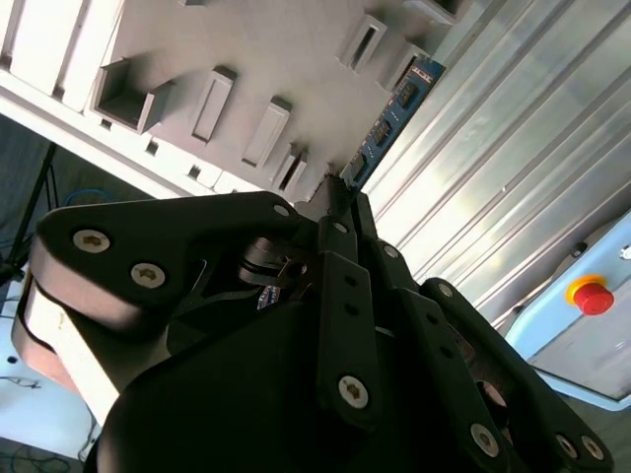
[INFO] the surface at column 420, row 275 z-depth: 15.7 in
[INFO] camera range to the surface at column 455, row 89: 12.0 in
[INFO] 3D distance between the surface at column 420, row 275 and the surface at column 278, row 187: 7.0 in
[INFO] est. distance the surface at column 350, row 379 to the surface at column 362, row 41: 9.9 in
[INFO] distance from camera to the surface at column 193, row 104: 12.0 in
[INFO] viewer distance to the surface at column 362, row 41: 10.4 in
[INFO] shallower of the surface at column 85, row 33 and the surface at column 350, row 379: the surface at column 350, row 379
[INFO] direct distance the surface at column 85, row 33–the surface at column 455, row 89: 11.1 in
